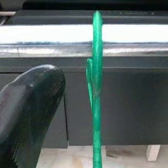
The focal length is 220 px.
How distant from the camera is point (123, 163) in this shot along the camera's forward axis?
1.011 m

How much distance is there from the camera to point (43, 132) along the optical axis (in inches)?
3.23

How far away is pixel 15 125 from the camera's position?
6.1 centimetres

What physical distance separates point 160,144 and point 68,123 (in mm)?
349

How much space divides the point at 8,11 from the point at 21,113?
86.3 centimetres

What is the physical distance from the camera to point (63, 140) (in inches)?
31.67

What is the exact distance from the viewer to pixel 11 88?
0.235 feet

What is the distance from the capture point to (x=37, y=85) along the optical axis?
0.251 feet

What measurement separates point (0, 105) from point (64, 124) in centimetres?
71.0

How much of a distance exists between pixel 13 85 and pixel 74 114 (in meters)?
0.666

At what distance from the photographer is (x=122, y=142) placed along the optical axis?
809mm

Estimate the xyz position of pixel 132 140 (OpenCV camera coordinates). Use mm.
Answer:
(174, 204, 804)

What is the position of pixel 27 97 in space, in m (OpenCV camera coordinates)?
(-0.017, 0.004, 0.069)

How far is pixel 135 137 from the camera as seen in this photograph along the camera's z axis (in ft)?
2.615

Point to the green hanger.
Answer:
(97,119)
